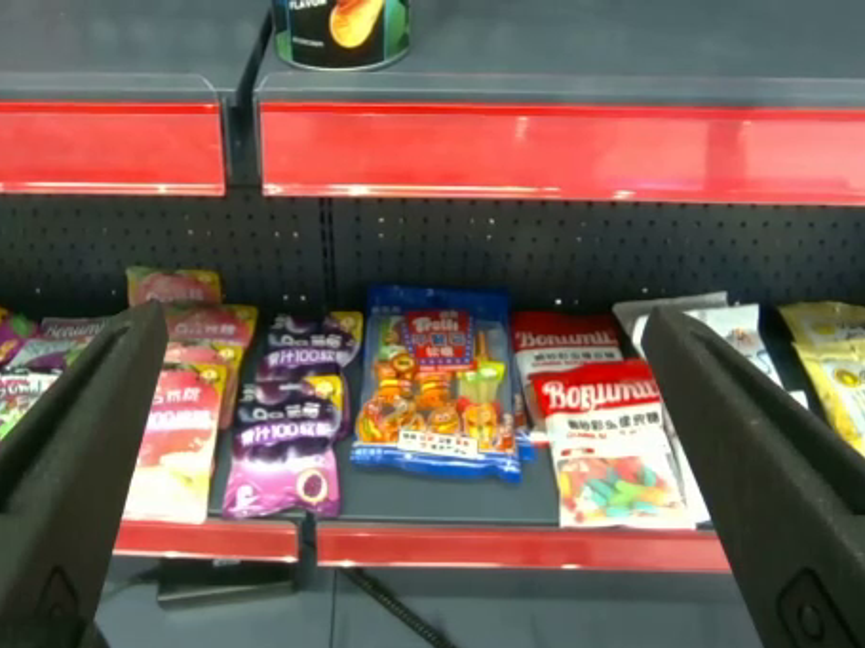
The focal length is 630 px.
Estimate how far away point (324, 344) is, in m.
0.70
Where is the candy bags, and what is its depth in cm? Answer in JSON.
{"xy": [442, 381], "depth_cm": 64.1}
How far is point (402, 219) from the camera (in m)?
0.68
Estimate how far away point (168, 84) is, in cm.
27.6
